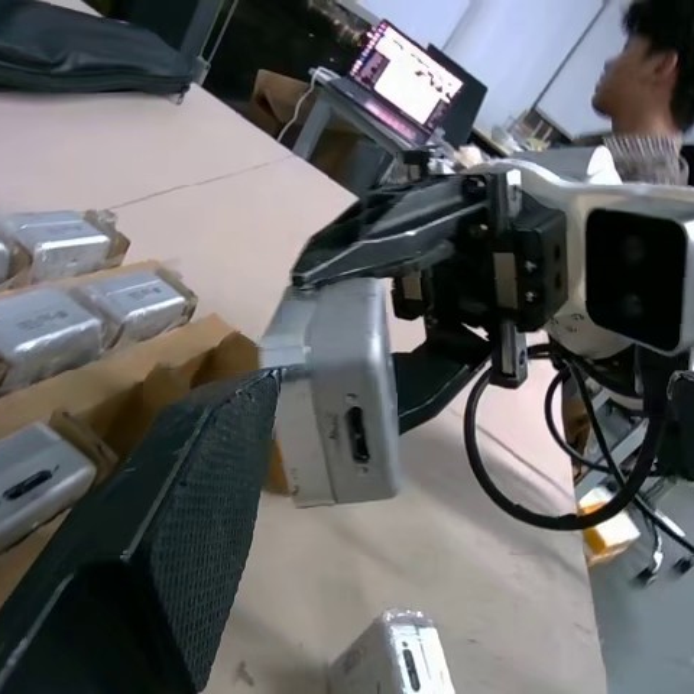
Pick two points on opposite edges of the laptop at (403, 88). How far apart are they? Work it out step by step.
Actual size ≈ 26.4 cm
Edge pixels: (360, 54), (443, 119)
Size in the image = √((443 − 360)² + (119 − 54)²) = 105 px
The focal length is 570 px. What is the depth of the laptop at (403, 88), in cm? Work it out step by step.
Distance from the camera = focal length × actual size ÷ size in the image = 570 × 26.4 ÷ 105 = 143.3 cm
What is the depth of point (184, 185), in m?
0.450
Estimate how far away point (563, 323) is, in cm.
21.4
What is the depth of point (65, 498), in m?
0.161
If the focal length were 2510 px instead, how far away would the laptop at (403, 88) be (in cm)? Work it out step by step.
Distance from the camera = focal length × actual size ÷ size in the image = 2510 × 26.4 ÷ 105 = 631.1 cm
